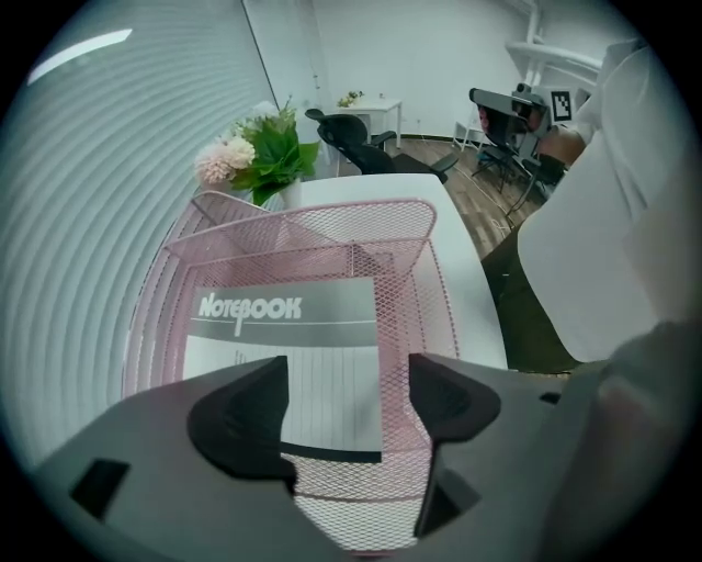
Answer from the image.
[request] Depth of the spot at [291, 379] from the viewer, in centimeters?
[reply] About 11.4 centimeters
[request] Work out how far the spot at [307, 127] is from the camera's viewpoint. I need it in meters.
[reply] About 0.895 meters
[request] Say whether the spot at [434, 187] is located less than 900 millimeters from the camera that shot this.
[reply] Yep
